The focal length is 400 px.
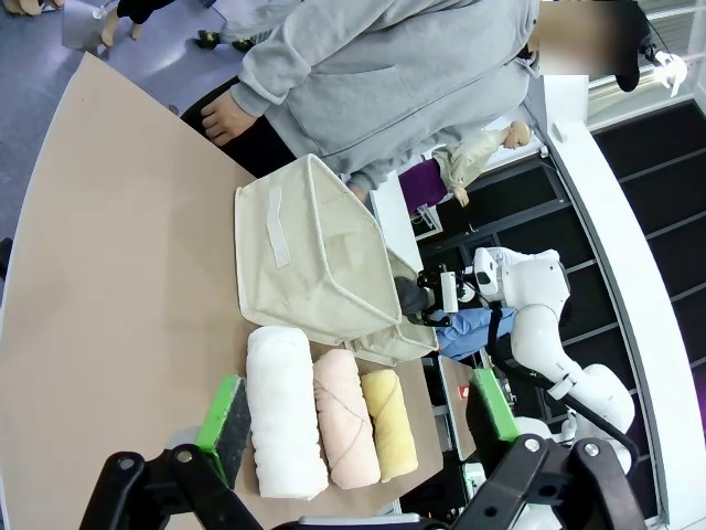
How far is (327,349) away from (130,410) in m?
0.422

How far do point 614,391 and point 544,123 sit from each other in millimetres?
3884

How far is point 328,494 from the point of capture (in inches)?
21.15

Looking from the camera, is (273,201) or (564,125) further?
(564,125)

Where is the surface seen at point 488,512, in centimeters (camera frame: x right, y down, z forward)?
(3.0, 5.4, 7.5)

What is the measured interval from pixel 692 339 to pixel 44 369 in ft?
15.408

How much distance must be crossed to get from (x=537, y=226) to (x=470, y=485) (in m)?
3.323

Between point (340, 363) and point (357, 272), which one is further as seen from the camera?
point (357, 272)

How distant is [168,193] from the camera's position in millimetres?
453

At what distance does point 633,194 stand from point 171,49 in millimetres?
4549

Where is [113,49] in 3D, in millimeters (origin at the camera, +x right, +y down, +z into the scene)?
(-1081, -1001, 1379)

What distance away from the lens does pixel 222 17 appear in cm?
239.8

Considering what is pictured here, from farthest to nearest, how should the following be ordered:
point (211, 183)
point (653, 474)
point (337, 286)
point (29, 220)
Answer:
1. point (653, 474)
2. point (211, 183)
3. point (337, 286)
4. point (29, 220)

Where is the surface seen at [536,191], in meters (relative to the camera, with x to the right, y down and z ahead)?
(2.176, -0.939, 4.333)

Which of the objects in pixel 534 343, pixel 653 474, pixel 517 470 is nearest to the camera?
pixel 517 470

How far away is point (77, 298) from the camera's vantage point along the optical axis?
0.973 ft

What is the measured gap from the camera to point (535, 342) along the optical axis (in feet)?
2.252

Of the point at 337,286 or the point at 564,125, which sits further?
the point at 564,125

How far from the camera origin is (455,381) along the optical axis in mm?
2361

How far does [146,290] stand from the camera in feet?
1.239

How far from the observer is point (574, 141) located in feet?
13.305

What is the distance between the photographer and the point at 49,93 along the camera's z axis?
1080mm

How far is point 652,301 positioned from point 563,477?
4485mm
